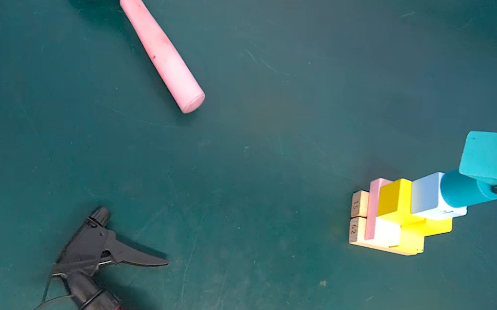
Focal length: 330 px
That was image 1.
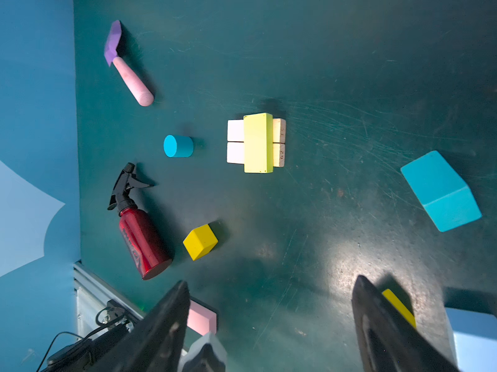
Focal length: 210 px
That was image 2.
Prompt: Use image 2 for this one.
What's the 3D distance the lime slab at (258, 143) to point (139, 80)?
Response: around 27.2 cm

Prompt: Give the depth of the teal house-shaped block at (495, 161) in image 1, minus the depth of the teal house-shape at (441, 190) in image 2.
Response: 8.7 cm

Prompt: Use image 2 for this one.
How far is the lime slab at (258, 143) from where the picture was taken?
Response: around 22.4 cm

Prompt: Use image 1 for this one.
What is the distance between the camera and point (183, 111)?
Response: around 32.6 cm

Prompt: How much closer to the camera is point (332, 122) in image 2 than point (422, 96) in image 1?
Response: 23.0 cm

